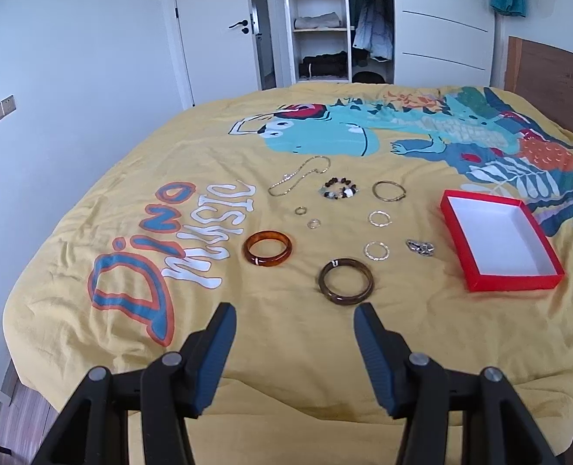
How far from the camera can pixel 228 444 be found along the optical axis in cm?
18.6

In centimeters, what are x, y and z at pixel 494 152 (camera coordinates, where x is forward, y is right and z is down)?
(59.7, 62.7, -24.9)

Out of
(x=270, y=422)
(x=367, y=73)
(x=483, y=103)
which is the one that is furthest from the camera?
(x=367, y=73)

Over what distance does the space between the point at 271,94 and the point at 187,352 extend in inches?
51.24

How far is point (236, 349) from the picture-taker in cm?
28.9

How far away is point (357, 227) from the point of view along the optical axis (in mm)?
438

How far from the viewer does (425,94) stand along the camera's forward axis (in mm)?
1038

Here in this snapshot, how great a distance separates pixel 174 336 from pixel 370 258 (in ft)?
0.977

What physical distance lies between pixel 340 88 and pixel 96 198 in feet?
3.698

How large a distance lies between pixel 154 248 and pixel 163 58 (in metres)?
2.275

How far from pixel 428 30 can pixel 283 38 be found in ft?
3.072

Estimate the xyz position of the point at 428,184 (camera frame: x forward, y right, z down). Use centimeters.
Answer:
(50.7, 30.5, -10.4)

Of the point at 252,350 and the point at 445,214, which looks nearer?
the point at 252,350

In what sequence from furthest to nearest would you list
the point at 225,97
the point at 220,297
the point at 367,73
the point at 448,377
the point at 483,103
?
1. the point at 225,97
2. the point at 367,73
3. the point at 483,103
4. the point at 220,297
5. the point at 448,377

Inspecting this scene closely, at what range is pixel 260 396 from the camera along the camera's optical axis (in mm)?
236

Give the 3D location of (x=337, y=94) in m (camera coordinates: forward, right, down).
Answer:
(1.072, 0.226, -0.628)

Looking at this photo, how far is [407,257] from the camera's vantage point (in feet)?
1.226

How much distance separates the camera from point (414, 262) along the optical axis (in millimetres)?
366

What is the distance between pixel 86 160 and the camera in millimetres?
1305

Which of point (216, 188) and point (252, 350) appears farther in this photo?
point (216, 188)

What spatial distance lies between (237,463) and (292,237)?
0.335 m

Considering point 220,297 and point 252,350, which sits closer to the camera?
point 252,350

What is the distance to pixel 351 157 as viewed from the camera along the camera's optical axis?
61.4cm
